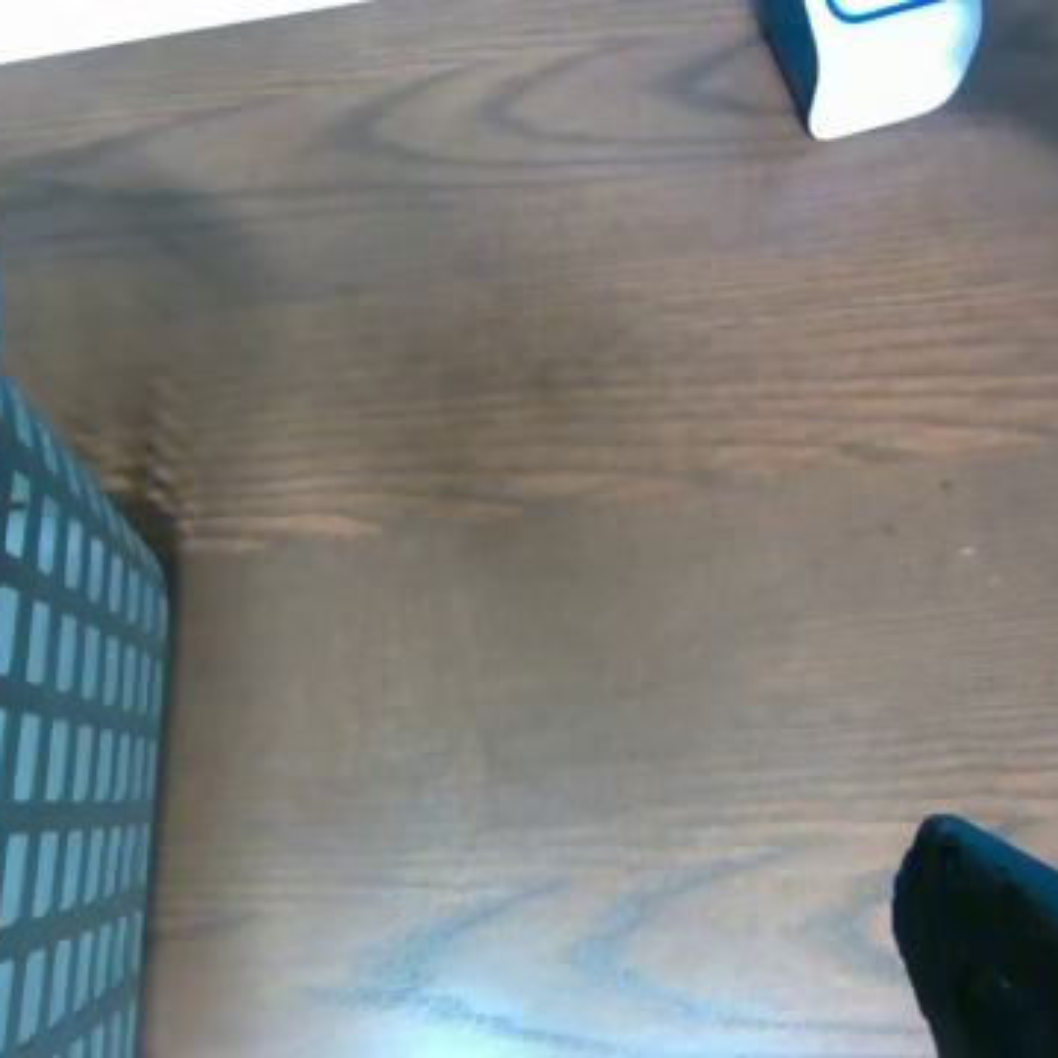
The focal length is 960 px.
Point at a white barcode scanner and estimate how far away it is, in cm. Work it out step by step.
Location: (871, 54)
Endpoints: (783, 70), (965, 70)
Apparent size = 965 − 783 = 182 px
Actual size ≈ 9.5 cm
Depth = focal length × actual size / apparent size = 960 × 9.5 / 182 = 50.1 cm
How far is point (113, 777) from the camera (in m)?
0.379
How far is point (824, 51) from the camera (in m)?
0.495
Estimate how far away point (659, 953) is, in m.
0.438
